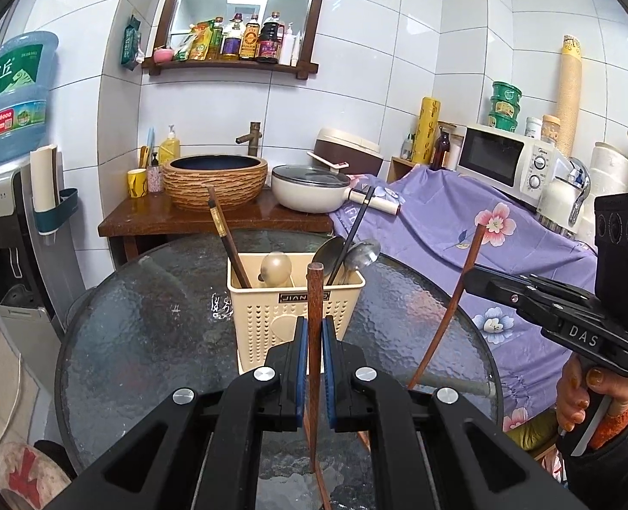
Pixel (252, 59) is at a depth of 84cm.
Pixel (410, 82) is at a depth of 114cm.
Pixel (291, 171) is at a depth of 89cm.
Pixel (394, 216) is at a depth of 88cm.
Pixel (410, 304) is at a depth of 52cm.
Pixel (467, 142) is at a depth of 94cm.
